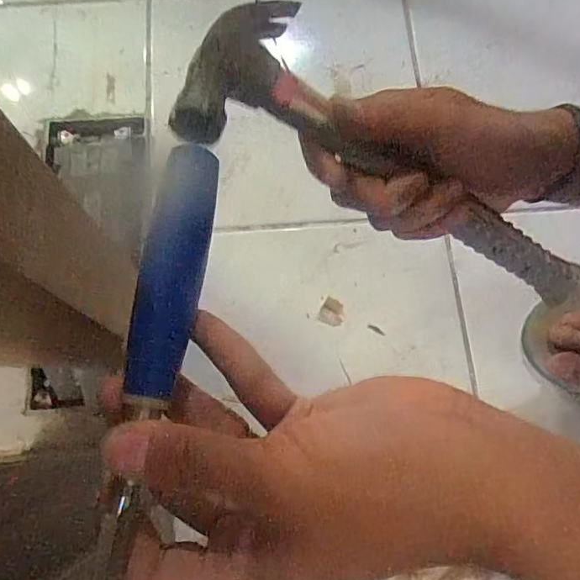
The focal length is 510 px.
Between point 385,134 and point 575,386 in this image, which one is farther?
point 575,386

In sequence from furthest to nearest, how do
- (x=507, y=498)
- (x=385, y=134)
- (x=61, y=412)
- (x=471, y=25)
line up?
(x=471, y=25) > (x=61, y=412) > (x=385, y=134) > (x=507, y=498)

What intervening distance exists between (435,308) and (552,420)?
14.1 centimetres

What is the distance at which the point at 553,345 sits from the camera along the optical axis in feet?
1.513

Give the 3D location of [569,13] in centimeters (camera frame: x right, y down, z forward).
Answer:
(32.1, -31.7, 58.6)

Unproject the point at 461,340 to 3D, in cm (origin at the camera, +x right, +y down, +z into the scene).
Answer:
(15.9, 4.7, 48.0)

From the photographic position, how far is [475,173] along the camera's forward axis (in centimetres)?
27.6

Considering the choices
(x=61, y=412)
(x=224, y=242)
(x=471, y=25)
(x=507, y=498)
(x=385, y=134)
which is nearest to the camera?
(x=507, y=498)

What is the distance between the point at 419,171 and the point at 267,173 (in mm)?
259

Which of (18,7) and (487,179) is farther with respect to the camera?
(18,7)

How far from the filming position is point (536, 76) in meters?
0.604

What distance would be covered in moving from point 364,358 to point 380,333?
2.8 centimetres

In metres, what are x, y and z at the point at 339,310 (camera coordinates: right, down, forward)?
(0.047, 0.020, 0.487)

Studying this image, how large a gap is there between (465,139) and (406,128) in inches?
1.29

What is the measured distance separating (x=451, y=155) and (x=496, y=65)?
15.98 inches

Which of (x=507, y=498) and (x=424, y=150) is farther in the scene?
(x=424, y=150)

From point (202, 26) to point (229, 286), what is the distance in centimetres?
33.4

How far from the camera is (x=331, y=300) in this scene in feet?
1.597

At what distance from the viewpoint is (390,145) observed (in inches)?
10.40

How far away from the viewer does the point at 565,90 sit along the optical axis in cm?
61.6

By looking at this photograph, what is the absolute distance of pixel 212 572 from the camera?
17.3cm

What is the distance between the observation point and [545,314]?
0.468 m

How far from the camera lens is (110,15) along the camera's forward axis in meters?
0.557
